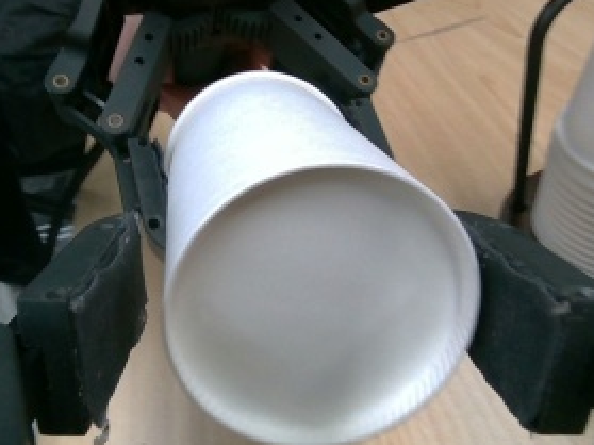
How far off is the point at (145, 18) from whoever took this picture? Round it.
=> 0.16 meters
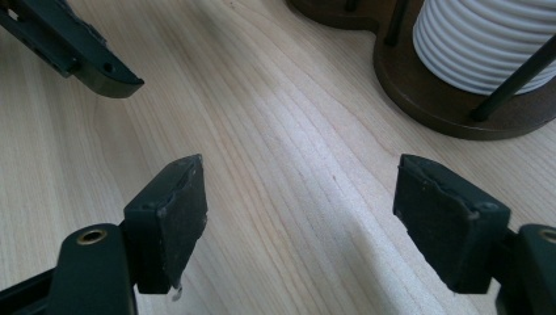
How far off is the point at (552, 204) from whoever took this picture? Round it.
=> 0.13 meters
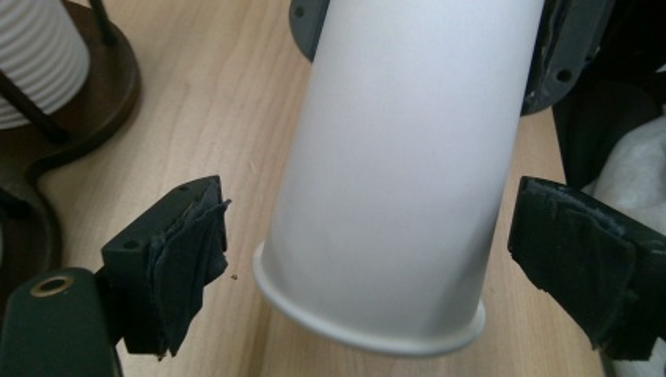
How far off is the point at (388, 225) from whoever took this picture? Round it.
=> 0.07 meters
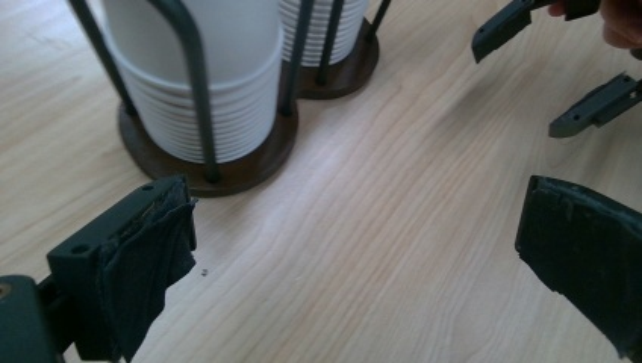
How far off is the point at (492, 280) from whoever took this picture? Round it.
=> 0.20 meters
